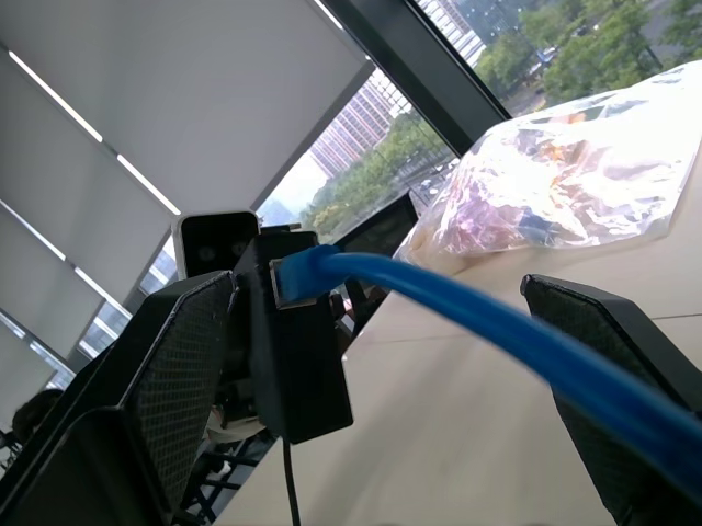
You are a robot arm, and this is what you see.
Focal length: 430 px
Prompt: Work out how far the surface at (602, 467) is from the camera's viewpoint. Answer in mm. Digits only.
Response: 72

Prompt: distance camera the surface at (582, 189)
Answer in mm. Digits only.
Response: 400

Prompt: Who's closer to the camera, the surface at (630, 179) or the surface at (521, 176)?
Response: surface at (630, 179)

